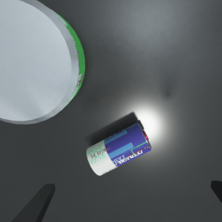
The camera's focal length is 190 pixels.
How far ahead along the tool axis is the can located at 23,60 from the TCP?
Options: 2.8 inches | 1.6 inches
1.6 inches
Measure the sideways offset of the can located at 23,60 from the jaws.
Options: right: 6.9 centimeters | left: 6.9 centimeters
left: 6.9 centimeters
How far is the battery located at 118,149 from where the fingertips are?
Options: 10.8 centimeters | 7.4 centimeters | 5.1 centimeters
5.1 centimeters
